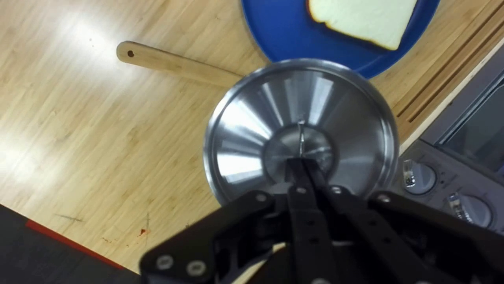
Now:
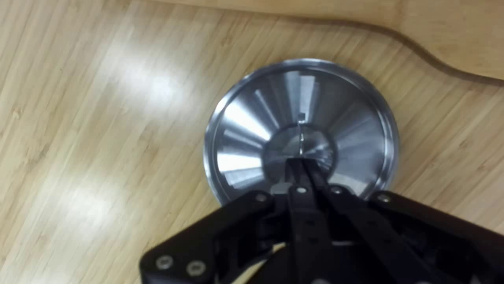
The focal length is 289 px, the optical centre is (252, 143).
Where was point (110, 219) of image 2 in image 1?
[103, 177]
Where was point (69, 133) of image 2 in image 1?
[86, 126]
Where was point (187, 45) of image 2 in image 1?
[161, 89]
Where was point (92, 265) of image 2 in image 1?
[87, 204]
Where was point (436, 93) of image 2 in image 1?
hidden
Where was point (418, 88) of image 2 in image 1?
hidden
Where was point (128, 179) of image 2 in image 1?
[118, 155]
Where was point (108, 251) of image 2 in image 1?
[99, 196]
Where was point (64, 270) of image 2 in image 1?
[68, 206]
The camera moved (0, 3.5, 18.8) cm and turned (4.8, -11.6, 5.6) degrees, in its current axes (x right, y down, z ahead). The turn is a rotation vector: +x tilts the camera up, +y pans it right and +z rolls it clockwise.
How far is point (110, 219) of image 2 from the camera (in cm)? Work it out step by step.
Match in image 1: (103, 177)
Lens distortion: small
With the camera's turn undone = (103, 177) rotated by (-4.8, 11.6, -5.6) degrees = (174, 209)
Disparity in x = 174 − 110 = 64 px
Pixels from centre = 174 − 252 = -78 px
Depth = (focal length × move right − pixels from centre × move ahead) ÷ disparity = (289 × 0 − (-78) × 18.8) ÷ 64 = (0 − (-1466.4)) ÷ 64 = 1466.4 ÷ 64 = 22.9 cm
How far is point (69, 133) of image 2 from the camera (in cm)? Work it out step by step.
Match in image 1: (86, 126)
Lens distortion: small
With the camera's turn undone = (86, 126) rotated by (-4.8, 11.6, -5.6) degrees = (157, 163)
Disparity in x = 157 − 69 = 88 px
Pixels from centre = 157 − 252 = -95 px
Depth = (focal length × move right − pixels from centre × move ahead) ÷ disparity = (289 × 0 − (-95) × 18.8) ÷ 88 = (0 − (-1786)) ÷ 88 = 1786 ÷ 88 = 20.3 cm
